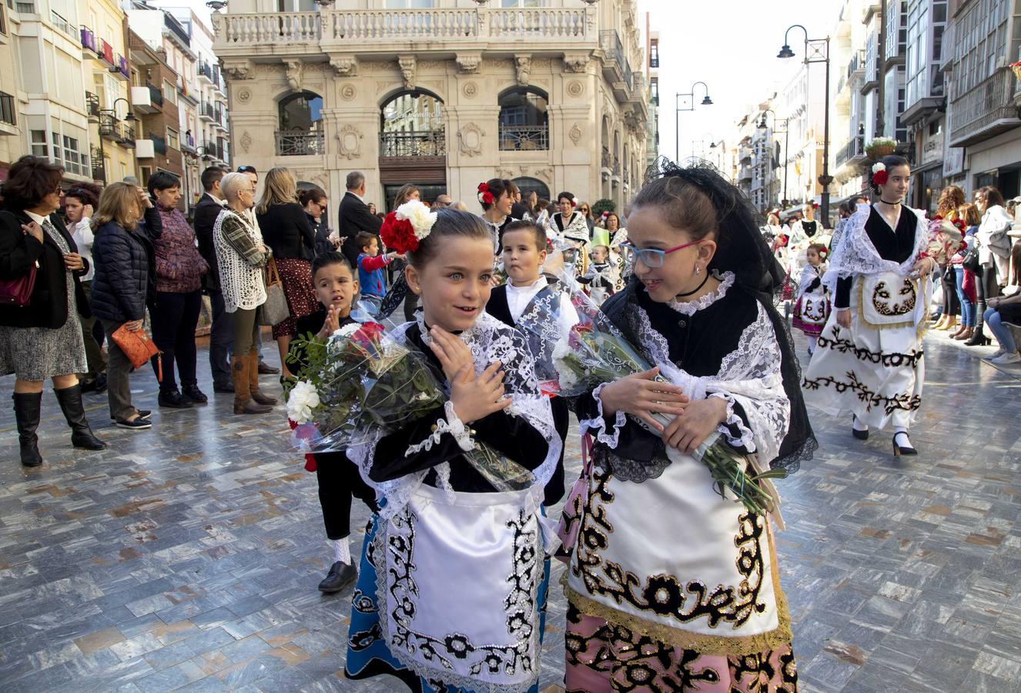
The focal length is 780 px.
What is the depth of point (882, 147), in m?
6.84
